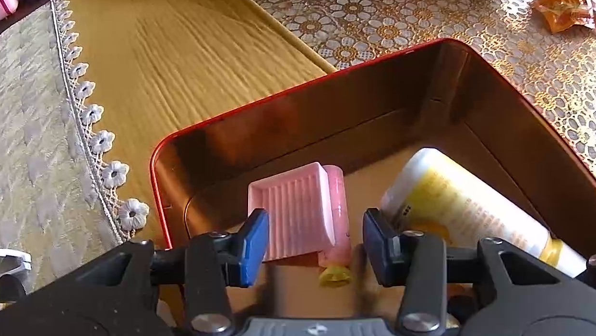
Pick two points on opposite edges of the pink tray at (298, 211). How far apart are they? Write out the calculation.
Actual size ≈ 4.3 cm
Edge pixels: (283, 172), (300, 254)
Size in the image = √((300 − 283)² + (254 − 172)²) = 84 px
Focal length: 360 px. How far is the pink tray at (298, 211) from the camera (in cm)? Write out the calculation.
Distance = focal length × actual size ÷ size in the image = 360 × 4.3 ÷ 84 = 18.4 cm
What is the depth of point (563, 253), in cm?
12.4
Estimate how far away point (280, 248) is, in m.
0.169
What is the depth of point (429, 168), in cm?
15.4
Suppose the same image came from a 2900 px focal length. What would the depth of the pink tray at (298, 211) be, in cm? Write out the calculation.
Distance = focal length × actual size ÷ size in the image = 2900 × 4.3 ÷ 84 = 148.5 cm
